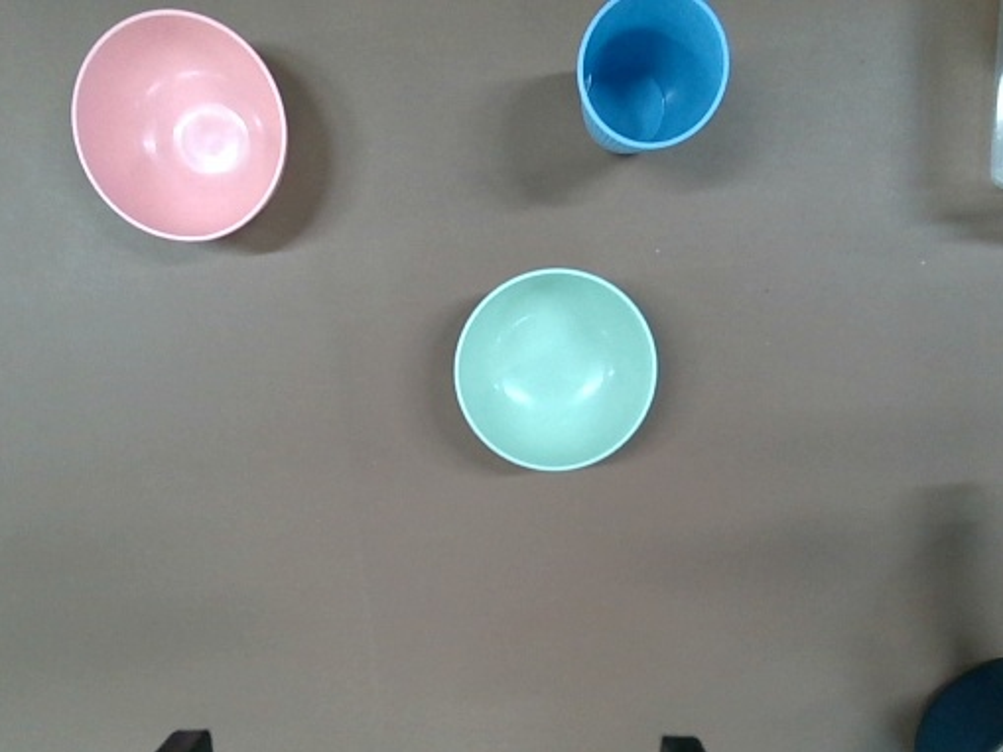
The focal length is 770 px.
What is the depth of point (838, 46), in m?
0.510
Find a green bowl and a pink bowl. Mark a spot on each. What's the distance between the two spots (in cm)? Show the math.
Green bowl: at (556, 369), depth: about 56.0 cm
Pink bowl: at (180, 123), depth: about 52.0 cm
Difference across the image: about 30.9 cm
Depth difference = 56.0 - 52.0 = 4.0 cm
Distance = sqrt(difference across the image^2 + depth difference^2) = sqrt(30.9^2 + 4.0^2) = 31.2 cm
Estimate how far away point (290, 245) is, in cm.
54.6
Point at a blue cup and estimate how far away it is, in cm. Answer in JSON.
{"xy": [653, 60], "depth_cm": 49.0}
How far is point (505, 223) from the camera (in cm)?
54.2
